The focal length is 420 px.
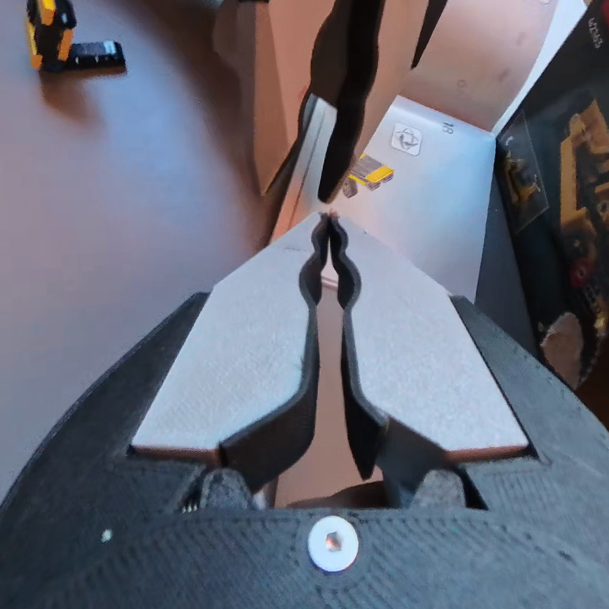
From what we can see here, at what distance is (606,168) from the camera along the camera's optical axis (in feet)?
0.460

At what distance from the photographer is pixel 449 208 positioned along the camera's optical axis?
20.4 centimetres

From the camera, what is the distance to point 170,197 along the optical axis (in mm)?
182

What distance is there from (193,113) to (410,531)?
19.5 centimetres

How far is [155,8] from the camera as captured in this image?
7.93 inches

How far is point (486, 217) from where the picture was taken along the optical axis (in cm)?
21.4

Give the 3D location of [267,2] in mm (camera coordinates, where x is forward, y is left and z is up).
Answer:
(116, 11, 92)

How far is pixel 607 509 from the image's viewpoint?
58 mm

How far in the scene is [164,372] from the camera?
0.080 m

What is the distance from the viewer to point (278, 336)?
0.086 meters

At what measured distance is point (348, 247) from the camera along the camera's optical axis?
0.112 meters

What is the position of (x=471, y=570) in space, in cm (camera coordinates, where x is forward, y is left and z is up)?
(5.1, -1.9, -2.9)

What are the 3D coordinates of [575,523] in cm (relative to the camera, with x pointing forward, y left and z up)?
(5.7, -3.6, -2.8)
